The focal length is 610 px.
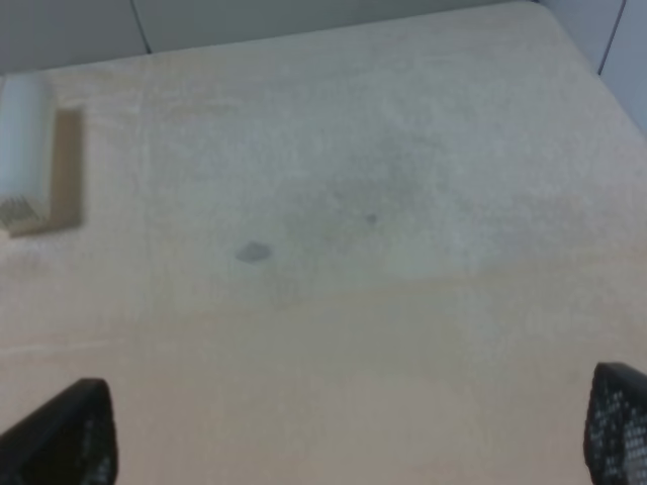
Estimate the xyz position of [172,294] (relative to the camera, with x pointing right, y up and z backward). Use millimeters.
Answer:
(-108, -35, -443)

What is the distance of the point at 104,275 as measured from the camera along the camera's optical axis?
457mm

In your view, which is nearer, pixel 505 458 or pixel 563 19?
pixel 505 458

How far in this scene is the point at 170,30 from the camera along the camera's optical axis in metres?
0.62

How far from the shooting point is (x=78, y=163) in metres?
0.54

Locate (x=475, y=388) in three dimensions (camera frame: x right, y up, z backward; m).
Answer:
(0.097, -0.089, -0.385)

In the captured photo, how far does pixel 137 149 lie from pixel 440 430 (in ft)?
1.16

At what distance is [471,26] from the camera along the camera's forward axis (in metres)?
0.64

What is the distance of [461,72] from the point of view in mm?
595

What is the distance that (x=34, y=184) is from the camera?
1.504ft

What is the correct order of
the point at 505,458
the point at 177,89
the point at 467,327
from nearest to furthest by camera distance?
1. the point at 505,458
2. the point at 467,327
3. the point at 177,89

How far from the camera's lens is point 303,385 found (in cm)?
39.3

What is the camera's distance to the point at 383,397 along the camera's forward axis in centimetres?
38.5

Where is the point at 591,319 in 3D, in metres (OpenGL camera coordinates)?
(0.181, -0.049, -0.412)

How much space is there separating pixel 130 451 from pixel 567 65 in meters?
0.51

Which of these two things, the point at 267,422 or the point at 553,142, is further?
the point at 553,142

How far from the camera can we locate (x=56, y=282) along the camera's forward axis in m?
0.45

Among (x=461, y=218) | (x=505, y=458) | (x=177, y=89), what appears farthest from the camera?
(x=177, y=89)

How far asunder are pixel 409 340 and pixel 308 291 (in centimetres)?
8.0

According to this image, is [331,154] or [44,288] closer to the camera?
[44,288]

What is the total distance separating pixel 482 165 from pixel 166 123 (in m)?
0.29

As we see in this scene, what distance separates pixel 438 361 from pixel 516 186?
176 millimetres

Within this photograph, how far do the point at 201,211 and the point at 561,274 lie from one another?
27.8cm
